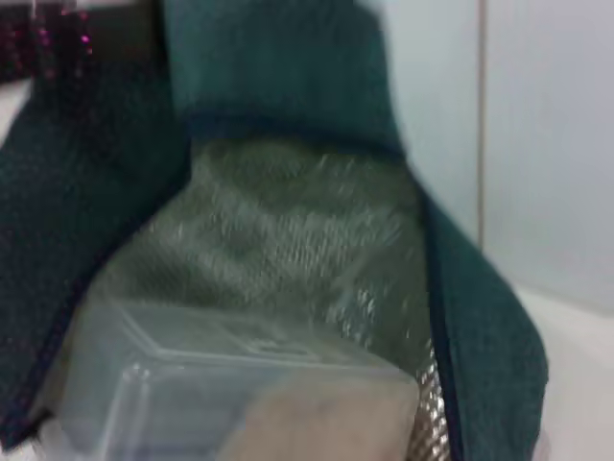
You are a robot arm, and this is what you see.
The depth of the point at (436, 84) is 13.6 inches.
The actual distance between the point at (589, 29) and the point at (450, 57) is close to 3.1 inches.
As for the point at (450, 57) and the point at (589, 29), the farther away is the point at (450, 57).
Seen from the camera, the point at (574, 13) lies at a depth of 10.6 inches.
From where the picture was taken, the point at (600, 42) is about 10.5 inches away.
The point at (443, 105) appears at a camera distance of 13.7 inches.
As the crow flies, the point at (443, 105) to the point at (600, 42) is 3.8 inches.
